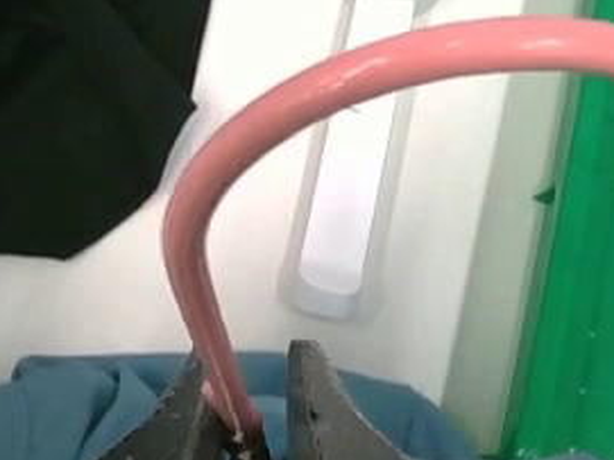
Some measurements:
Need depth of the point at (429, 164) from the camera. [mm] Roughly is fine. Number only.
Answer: 436
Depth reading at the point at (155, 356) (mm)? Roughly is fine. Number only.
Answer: 388
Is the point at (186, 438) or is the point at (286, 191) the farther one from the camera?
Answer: point at (286, 191)
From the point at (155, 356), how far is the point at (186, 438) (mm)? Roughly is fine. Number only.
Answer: 296
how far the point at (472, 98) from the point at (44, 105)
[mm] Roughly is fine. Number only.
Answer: 208
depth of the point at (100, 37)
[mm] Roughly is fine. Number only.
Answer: 404
